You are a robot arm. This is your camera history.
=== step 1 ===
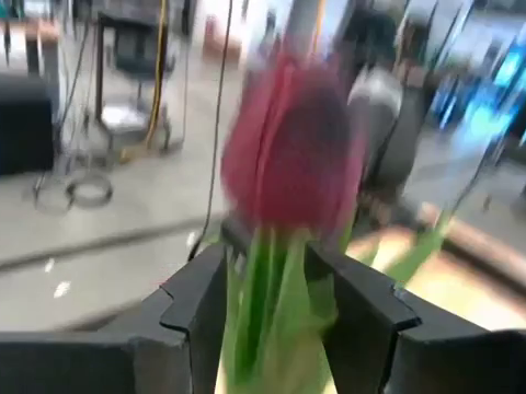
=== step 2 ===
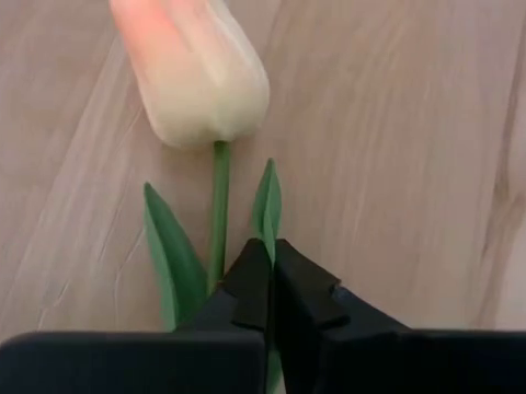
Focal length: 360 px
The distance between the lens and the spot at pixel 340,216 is 0.3 ft.
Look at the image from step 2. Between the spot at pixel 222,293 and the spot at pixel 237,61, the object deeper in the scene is the spot at pixel 237,61.
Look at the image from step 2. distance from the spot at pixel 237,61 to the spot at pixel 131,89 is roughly 0.1 ft
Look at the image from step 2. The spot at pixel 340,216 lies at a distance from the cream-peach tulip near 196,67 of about 0.2 ft.
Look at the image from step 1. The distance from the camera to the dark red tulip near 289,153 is 0.4 ft.
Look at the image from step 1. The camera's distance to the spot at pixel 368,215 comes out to 2.5 ft.
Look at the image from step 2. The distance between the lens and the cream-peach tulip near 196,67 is 0.3 ft.
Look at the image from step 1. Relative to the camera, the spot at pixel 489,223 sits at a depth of 10.0 ft.
